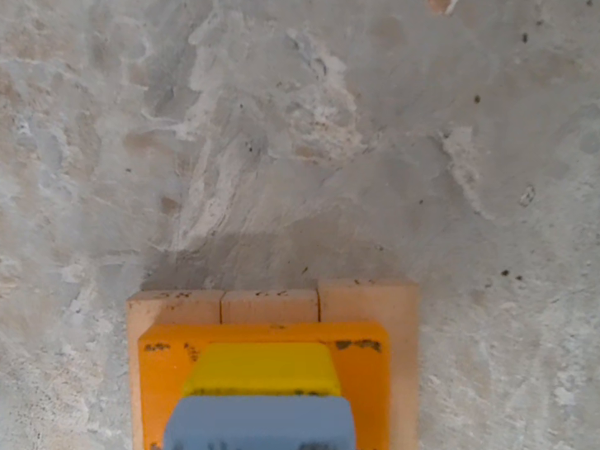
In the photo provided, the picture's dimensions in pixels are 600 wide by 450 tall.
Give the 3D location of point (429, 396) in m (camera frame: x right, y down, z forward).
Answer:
(0.036, 0.046, 0.155)

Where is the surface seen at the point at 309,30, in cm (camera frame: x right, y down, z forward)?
(0.2, -4.6, 15.0)

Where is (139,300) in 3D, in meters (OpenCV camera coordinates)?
(-0.042, 0.018, 0.139)

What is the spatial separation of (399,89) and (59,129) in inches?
3.61

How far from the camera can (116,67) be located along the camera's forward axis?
0.149 m

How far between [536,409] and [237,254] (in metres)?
0.093

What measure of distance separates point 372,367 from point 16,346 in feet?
0.333

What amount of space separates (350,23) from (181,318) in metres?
0.083

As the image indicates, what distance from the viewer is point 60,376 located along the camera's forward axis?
153 millimetres

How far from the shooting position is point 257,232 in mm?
152

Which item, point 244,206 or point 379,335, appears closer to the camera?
point 379,335

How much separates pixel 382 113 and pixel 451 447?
0.292ft

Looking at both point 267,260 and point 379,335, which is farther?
point 267,260

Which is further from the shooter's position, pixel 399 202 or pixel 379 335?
pixel 399 202

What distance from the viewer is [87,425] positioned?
0.506 feet

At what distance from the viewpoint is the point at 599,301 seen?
0.154 metres

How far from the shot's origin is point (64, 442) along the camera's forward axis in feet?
0.506

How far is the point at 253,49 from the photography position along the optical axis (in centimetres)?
15.0

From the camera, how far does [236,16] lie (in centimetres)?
14.9

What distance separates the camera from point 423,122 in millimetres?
151

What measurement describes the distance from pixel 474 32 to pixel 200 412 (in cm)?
11.5
